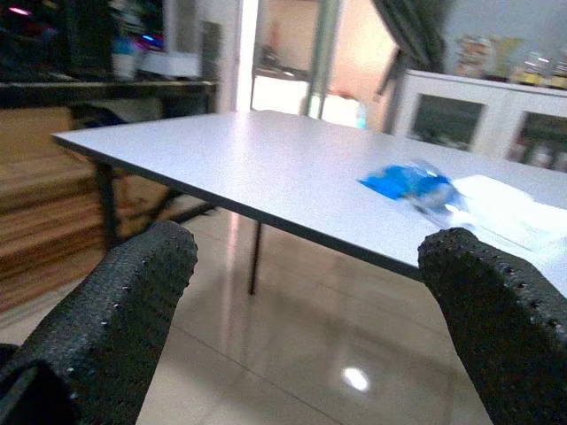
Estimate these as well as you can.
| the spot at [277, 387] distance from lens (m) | 1.00 |
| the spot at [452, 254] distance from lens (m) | 0.09 |
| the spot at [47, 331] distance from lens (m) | 0.06 |
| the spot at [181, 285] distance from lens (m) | 0.09 |
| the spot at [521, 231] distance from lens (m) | 0.42 |
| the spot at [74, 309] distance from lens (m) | 0.06 |
